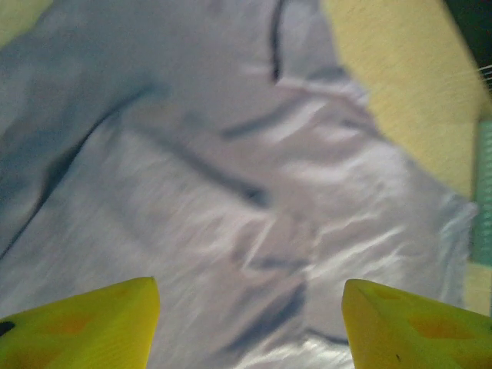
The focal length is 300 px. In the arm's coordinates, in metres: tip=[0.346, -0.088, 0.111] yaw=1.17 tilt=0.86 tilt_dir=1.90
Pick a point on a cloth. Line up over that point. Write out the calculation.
Cloth: at (253, 177)
Going straight down, the gripper lands at: (139, 253)
Gap right in the image ≈ 0.080 m
Gap up in the image ≈ 0.046 m
Image right, in the arm's axes = (cos(yaw), sin(yaw)) = (cos(1.17), sin(1.17)) = (0.390, 0.921)
Image up, in the arm's axes = (-sin(yaw), cos(yaw)) = (-0.921, 0.390)
Move = gap right × image right + gap up × image up = 0.080 × (0.390, 0.921) + 0.046 × (-0.921, 0.390) = (-0.011, 0.092) m
New position = tip + move = (0.346, -0.088) + (-0.011, 0.092) = (0.335, 0.004) m
Length of the move = √((-0.011)² + 0.092²) = 0.093 m
Lined up before the move (within 0.02 m)? 0.093 ≥ 0.02, so no
